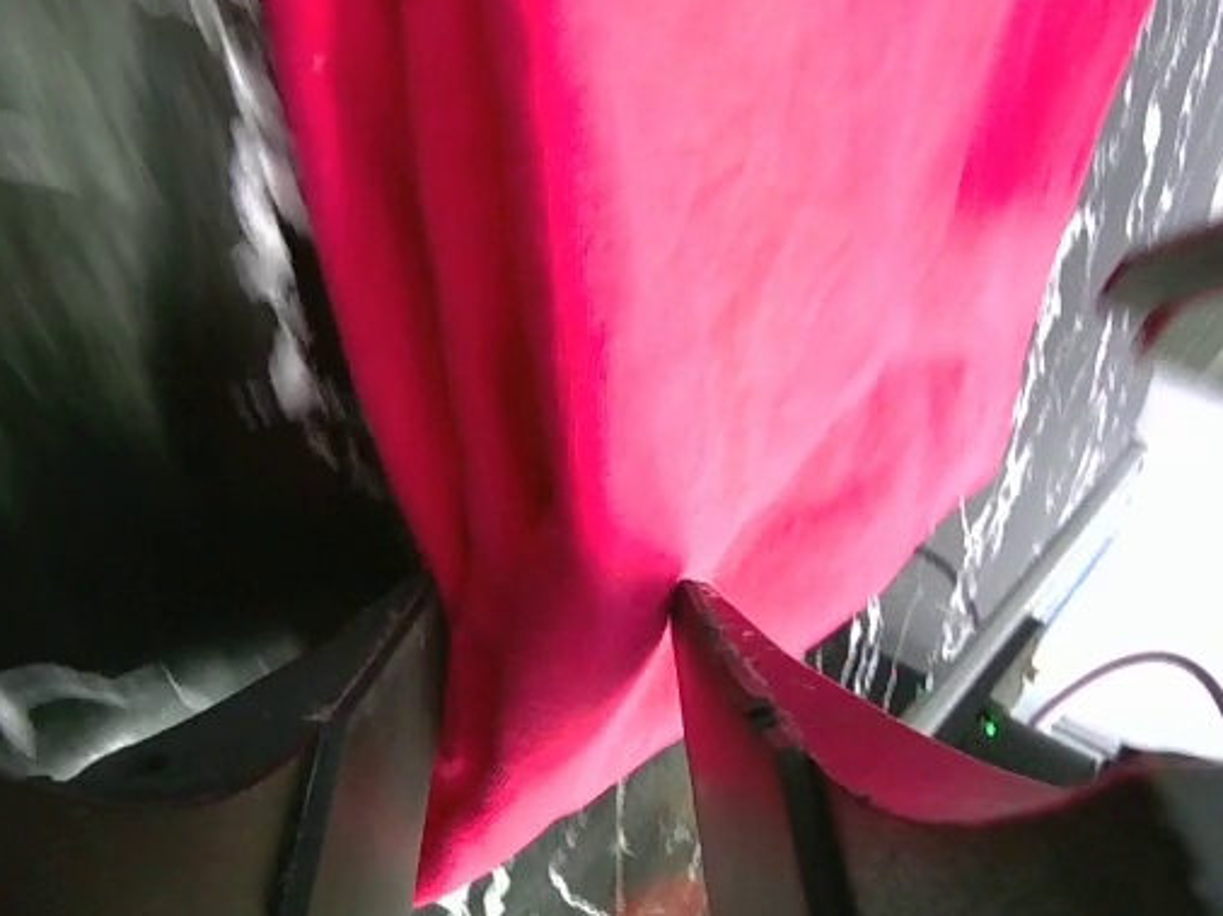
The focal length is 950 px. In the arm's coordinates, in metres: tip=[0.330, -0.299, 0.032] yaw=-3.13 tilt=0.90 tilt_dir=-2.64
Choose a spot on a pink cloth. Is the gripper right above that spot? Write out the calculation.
Pink cloth: pixel (694, 187)
Where the gripper would land: (559, 607)
Offset right in the picture ~ 0.020 m
Offset up in the picture ~ 0.063 m
Picture right, in the arm's axes = (cos(yaw), sin(yaw)) = (cos(-3.13), sin(-3.13)) = (-1.000, -0.012)
Picture up, in the arm's axes = (-sin(yaw), cos(yaw)) = (0.012, -1.000)
Move = offset right * picture right + offset up * picture up = 0.020 * (-1.000, -0.012) + 0.063 * (0.012, -1.000) = (-0.019, -0.063) m
Goal = tip + move = (0.330, -0.299) + (-0.019, -0.063) = (0.311, -0.362) m
Length of the move = sqrt((-0.019)**2 + (-0.063)**2) = 0.066 m
Lined up (within 0.02 m)? 0.066 >= 0.02, so no
